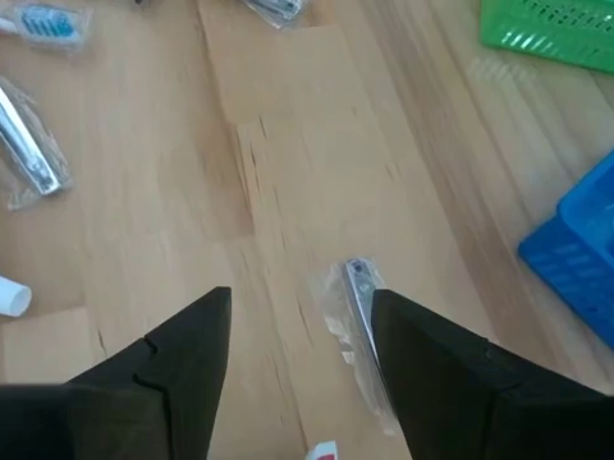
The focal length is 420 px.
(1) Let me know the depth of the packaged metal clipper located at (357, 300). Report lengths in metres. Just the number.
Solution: 0.216
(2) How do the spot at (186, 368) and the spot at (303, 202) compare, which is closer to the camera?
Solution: spot at (186, 368)
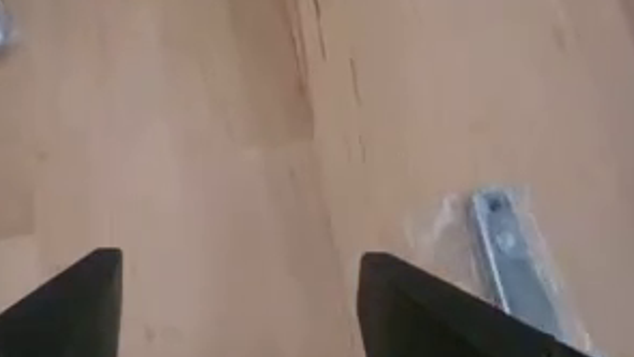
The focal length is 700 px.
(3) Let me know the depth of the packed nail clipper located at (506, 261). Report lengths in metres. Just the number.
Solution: 0.216
